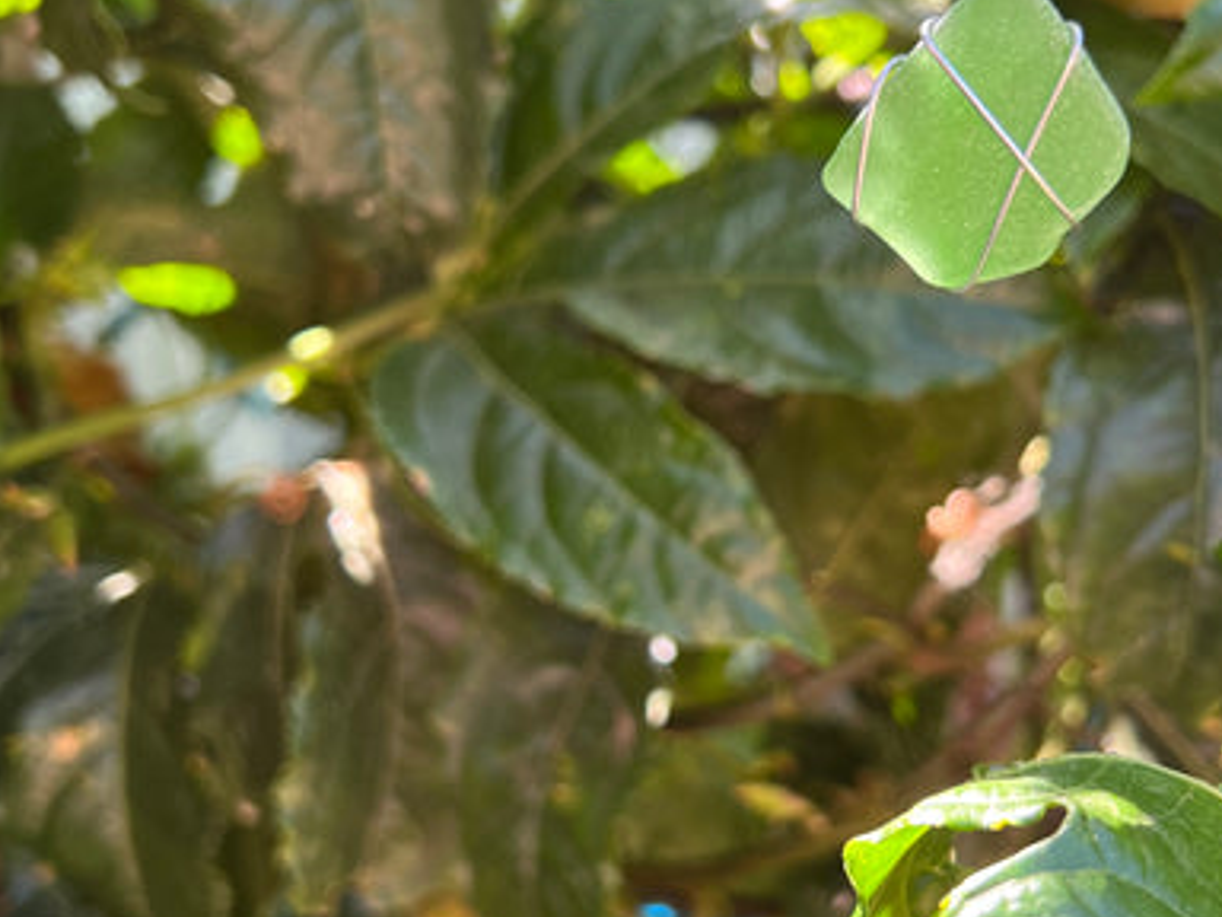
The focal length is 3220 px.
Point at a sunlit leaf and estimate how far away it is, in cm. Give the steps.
Location: (778, 291)
Endpoints: (555, 246), (1039, 342)
Span in the image = √((1039 - 555)² + (342 - 246)²) = 493 px
Physical span ≈ 7.6 cm
Depth = focal length · physical span / span in the image = 3220 · 7.6 / 493 = 49.6 cm
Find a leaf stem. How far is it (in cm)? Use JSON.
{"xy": [233, 380], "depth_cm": 52.4}
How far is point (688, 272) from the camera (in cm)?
50.7
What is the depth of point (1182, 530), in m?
0.484
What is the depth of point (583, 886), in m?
0.507
